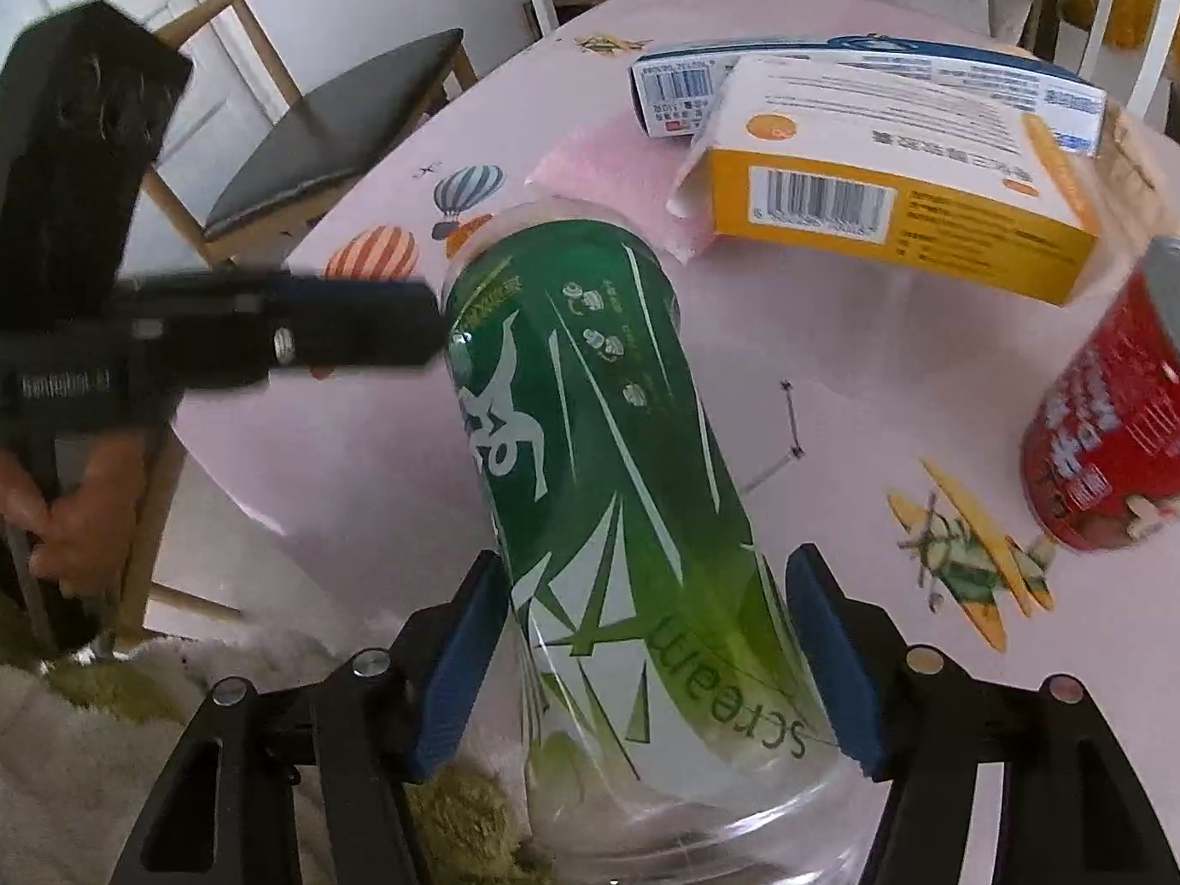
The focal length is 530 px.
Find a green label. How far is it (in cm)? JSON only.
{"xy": [666, 657], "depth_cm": 7.9}
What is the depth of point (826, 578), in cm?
9.6
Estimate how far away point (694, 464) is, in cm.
10.2
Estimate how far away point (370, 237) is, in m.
0.247
